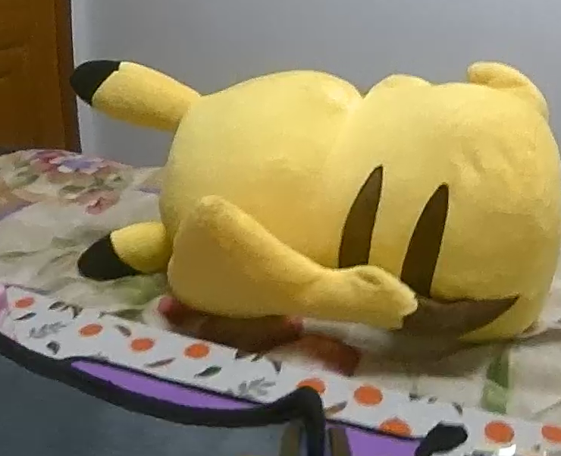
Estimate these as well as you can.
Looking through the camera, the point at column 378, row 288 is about 0.41 m away.
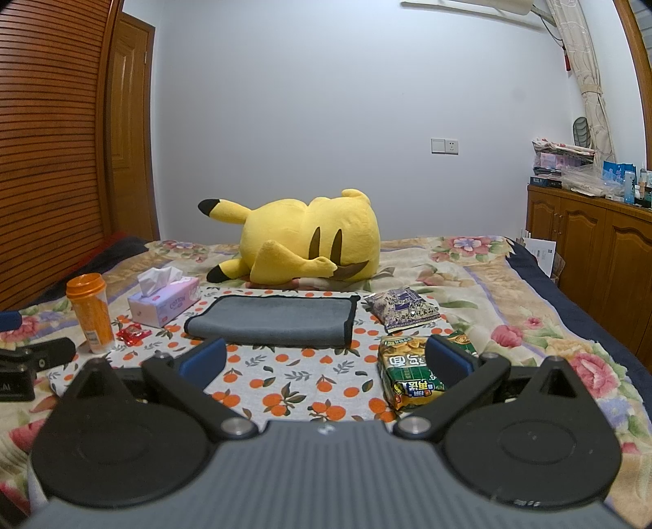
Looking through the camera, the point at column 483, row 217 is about 1.70 m away.
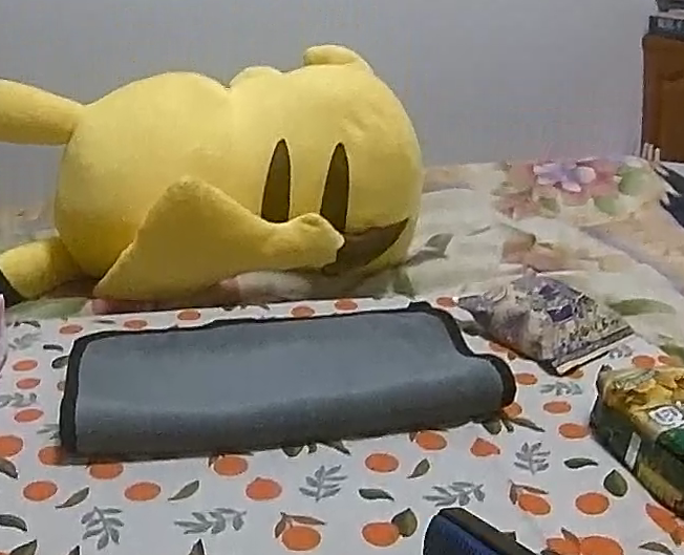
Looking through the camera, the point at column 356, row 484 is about 0.44 m away.
